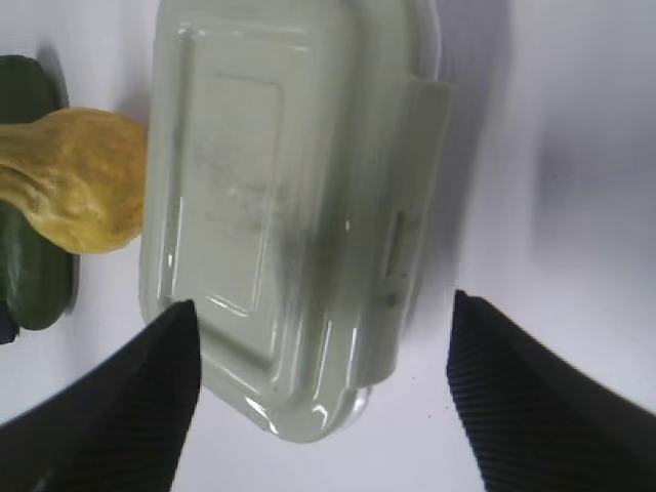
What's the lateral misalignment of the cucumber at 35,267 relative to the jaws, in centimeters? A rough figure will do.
18 to the left
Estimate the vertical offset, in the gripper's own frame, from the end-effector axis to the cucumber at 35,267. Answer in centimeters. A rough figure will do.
8 down
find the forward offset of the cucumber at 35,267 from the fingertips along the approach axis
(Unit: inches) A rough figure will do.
7
